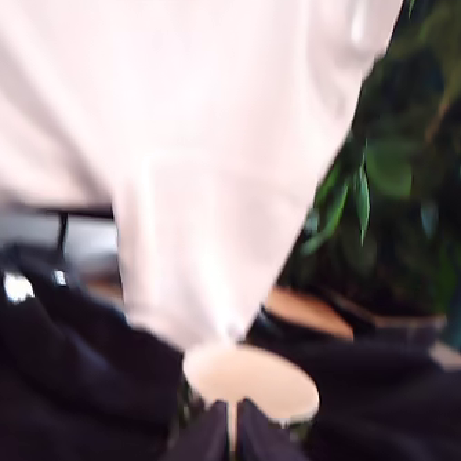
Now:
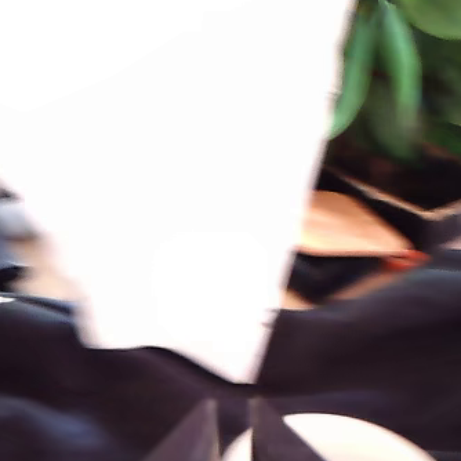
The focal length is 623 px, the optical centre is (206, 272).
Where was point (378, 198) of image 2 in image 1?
[346, 306]
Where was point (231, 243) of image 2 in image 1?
[224, 275]
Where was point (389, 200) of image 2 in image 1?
[352, 308]
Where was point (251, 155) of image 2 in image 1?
[247, 223]
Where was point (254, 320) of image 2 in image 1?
[230, 331]
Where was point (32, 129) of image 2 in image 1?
[125, 170]
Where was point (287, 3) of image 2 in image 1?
[282, 143]
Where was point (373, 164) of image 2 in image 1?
[346, 284]
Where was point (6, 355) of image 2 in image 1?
[69, 311]
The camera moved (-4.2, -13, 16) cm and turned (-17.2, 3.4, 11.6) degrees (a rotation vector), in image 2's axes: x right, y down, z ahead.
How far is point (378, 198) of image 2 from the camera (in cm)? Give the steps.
In image 1: (346, 306)
Lens distortion: small
Without the rotation = (346, 306) rotated by (17.2, -3.4, -11.6) degrees = (297, 91)
Parallax in y = 91 - 198 = -107 px
Pixels from centre = 91 - 272 = -181 px
Depth = (focal length × move down - pixels from centre × move ahead) / parallax = (623 × (-13) - (-181) × 16) / (-107) = (-8099 - (-2896)) / (-107) = -5203 / (-107) = 48.6 cm
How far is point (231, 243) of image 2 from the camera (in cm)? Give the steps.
In image 1: (224, 275)
Lens distortion: small
Without the rotation = (224, 275) rotated by (17.2, -3.4, -11.6) degrees = (168, 84)
Parallax in y = 84 - 243 = -159 px
Pixels from centre = 84 - 272 = -188 px
Depth = (focal length × move down - pixels from centre × move ahead) / parallax = (623 × (-13) - (-188) × 16) / (-159) = (-8099 - (-3008)) / (-159) = -5091 / (-159) = 32.0 cm
